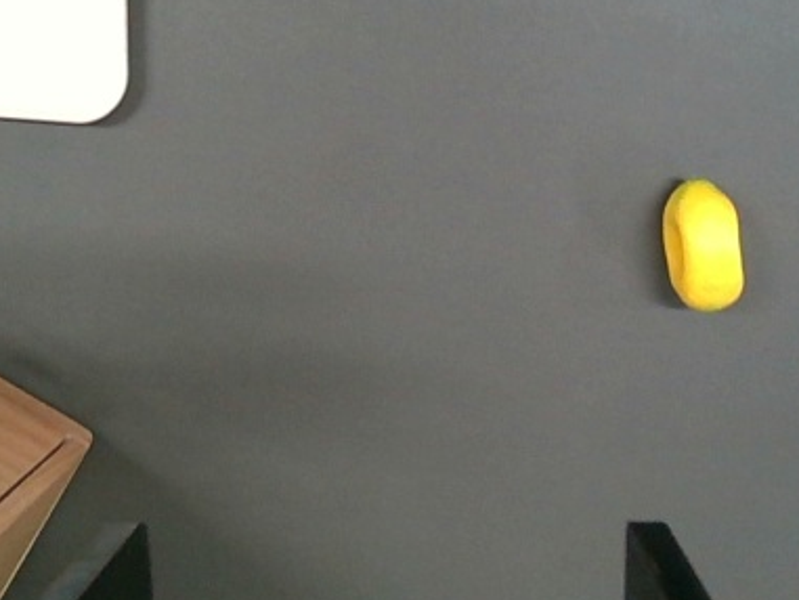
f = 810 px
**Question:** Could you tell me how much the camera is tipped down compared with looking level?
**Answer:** 73 degrees

